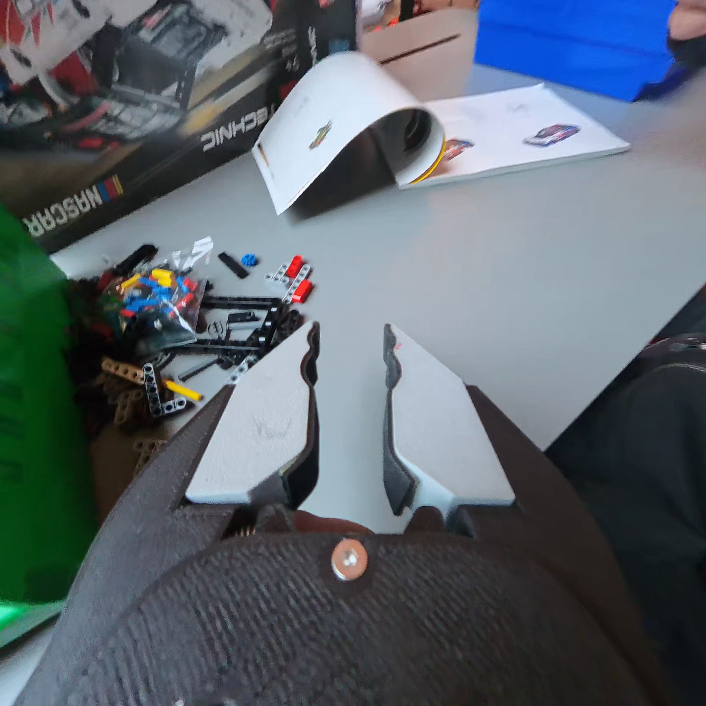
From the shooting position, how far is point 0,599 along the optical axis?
0.345 ft

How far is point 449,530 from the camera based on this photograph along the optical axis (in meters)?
0.067

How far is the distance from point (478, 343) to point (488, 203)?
178 mm

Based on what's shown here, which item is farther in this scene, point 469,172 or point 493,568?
point 469,172

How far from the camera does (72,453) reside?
0.580 ft

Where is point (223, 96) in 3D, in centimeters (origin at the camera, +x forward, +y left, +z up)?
(34.2, 15.0, 29.6)

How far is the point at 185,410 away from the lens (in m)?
0.205

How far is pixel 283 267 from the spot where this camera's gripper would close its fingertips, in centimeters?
14.6

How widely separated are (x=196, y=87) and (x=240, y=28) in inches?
3.10

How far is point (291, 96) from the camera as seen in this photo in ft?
1.205

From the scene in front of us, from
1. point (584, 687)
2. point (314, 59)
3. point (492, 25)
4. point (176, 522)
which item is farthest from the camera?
point (492, 25)

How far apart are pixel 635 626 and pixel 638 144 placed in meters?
0.511

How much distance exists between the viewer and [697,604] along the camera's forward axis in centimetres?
13.1

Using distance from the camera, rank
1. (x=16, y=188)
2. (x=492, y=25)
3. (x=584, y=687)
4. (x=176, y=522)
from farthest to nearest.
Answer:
(x=492, y=25)
(x=16, y=188)
(x=176, y=522)
(x=584, y=687)

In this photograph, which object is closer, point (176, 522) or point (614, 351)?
point (176, 522)

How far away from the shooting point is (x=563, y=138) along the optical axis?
1.176 ft

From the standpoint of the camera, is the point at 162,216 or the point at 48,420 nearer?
the point at 48,420

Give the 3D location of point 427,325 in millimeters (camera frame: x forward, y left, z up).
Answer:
(233, -58, 22)

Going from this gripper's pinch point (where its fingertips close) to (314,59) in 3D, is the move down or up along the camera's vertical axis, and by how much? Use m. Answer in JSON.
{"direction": "up", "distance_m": 0.365}

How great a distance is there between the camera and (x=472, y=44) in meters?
0.566

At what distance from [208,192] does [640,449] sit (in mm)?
455

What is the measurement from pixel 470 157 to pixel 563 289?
0.680ft

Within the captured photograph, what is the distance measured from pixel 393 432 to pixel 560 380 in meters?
0.181

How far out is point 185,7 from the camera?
0.280 meters

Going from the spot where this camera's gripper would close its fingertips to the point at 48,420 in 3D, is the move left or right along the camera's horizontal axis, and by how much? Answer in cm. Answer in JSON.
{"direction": "left", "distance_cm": 17.4}

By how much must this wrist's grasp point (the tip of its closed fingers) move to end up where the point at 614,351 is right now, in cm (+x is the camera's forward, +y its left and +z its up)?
(6.0, -18.8, -1.4)

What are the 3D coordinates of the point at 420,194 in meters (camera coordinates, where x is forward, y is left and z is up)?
(0.323, -0.074, 0.173)
